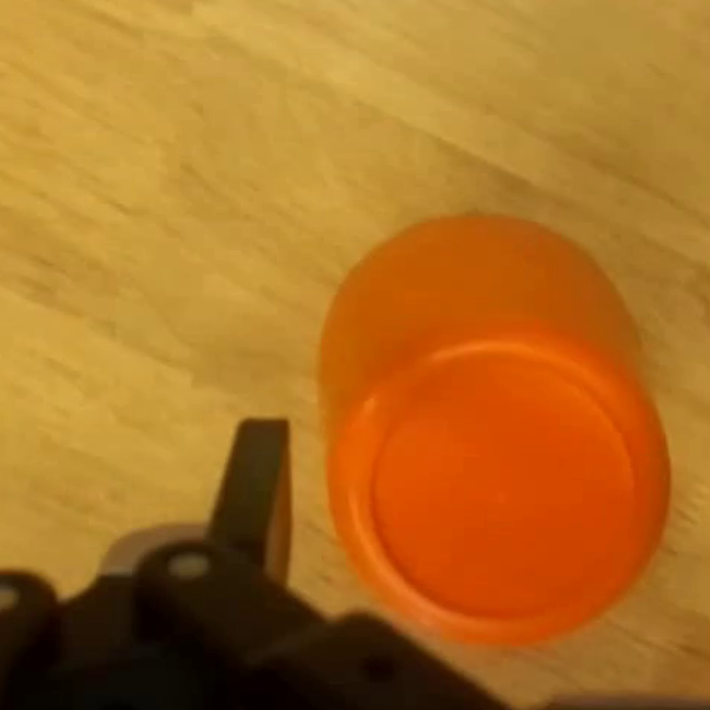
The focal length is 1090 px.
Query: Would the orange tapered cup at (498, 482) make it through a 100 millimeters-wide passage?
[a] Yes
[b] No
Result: a
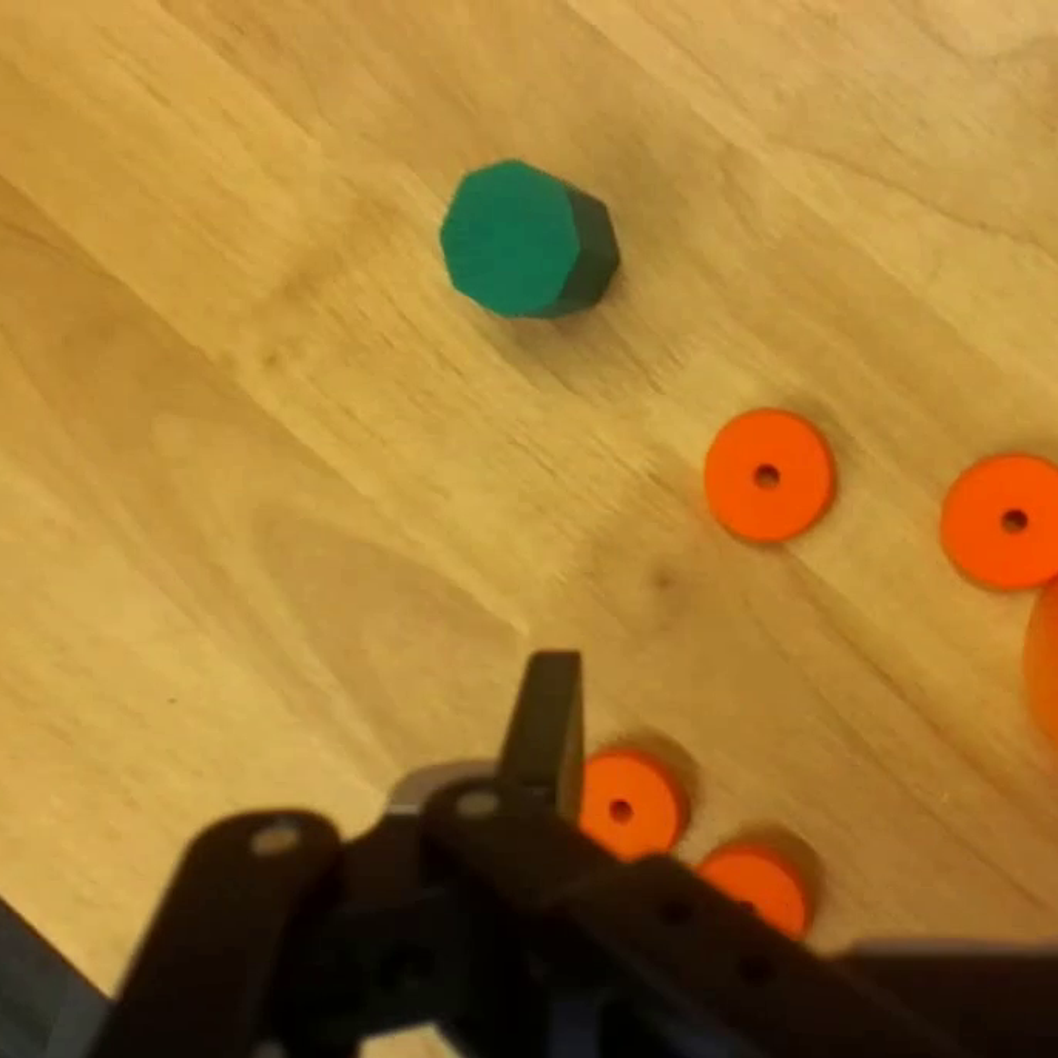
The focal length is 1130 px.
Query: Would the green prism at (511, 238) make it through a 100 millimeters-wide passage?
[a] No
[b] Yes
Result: b
